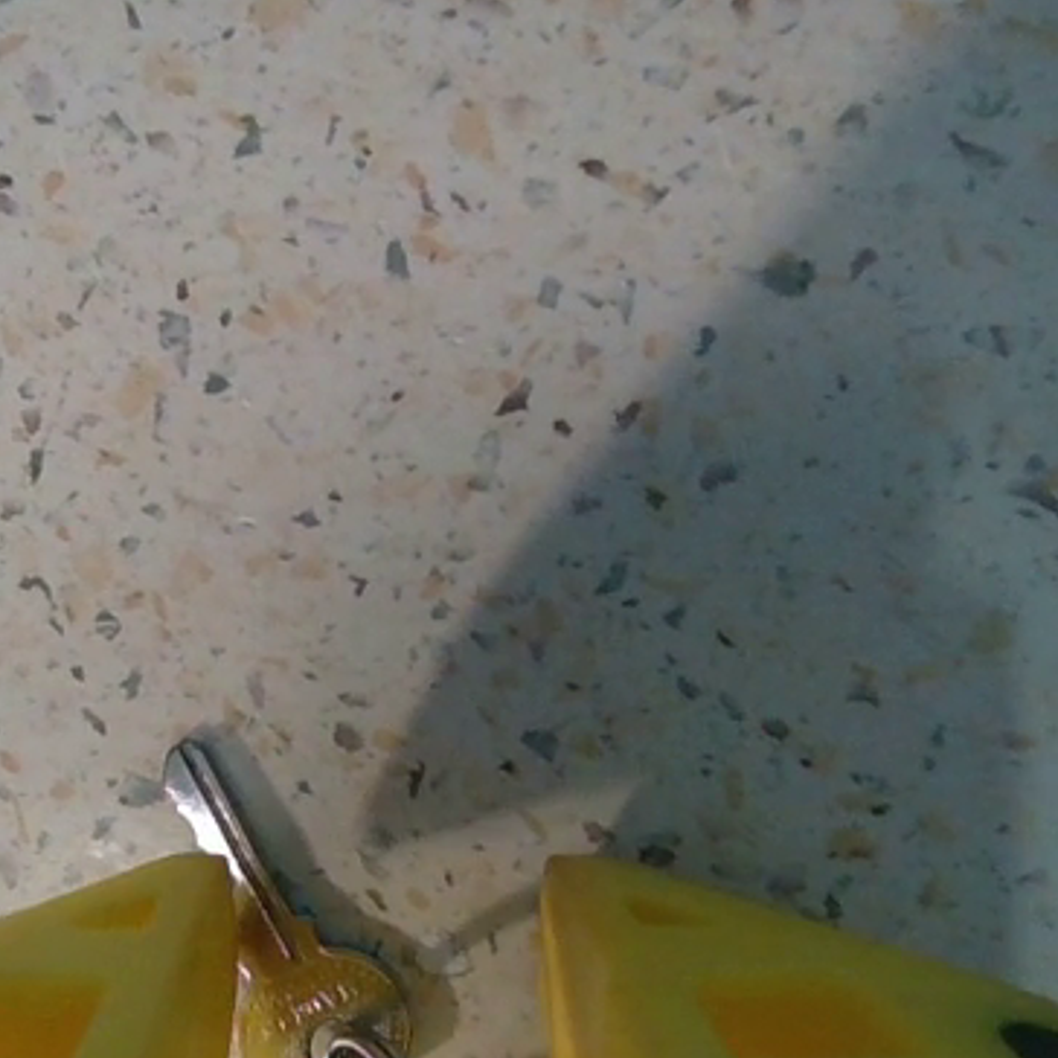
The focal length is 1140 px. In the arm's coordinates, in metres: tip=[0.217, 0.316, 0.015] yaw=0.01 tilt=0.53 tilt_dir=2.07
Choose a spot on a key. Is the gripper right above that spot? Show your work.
Key: at (260, 902)
Where the gripper would land: (400, 895)
Error right in the picture ≈ -0.012 m
Error up in the picture ≈ -0.001 m
Picture right, in the arm's axes = (cos(yaw), sin(yaw)) = (cos(0.01), sin(0.01)) = (1.000, 0.010)
Picture up, in the arm's axes = (-sin(yaw), cos(yaw)) = (-0.010, 1.000)
Move = error right · picture right + error up · picture up = -0.012 · (1.000, 0.010) + (-0.001) · (-0.010, 1.000) = (-0.012, -0.001) m
New position = tip + move = (0.217, 0.316) + (-0.012, -0.001) = (0.205, 0.315) m
Distance to move = √((-0.012)² + (-0.001)²) = 0.012 m
Lined up (within 0.02 m)? 0.012 < 0.02, so yes
